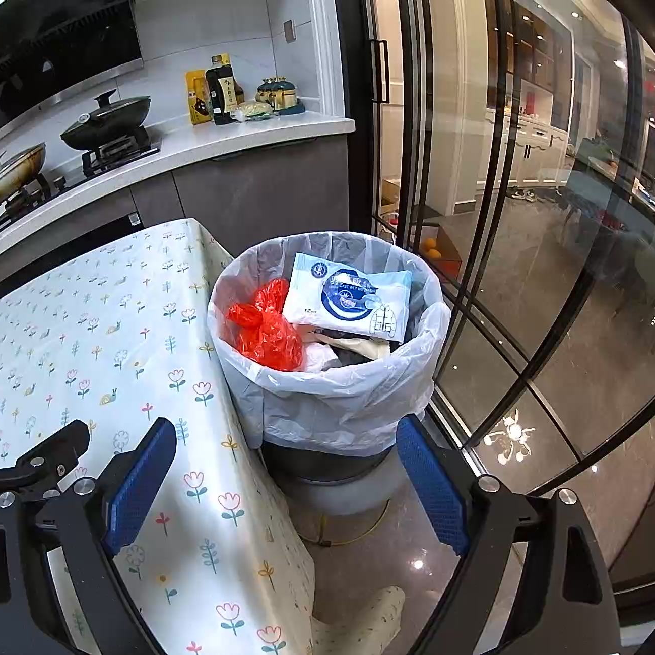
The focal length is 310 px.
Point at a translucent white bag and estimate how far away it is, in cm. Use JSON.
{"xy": [348, 410], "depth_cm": 24.3}
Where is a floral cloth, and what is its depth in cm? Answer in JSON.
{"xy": [104, 342], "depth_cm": 30.4}
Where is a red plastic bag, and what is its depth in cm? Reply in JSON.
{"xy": [269, 339], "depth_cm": 30.0}
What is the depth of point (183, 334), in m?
0.294
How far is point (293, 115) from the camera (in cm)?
83.7
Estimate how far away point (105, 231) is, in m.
0.709
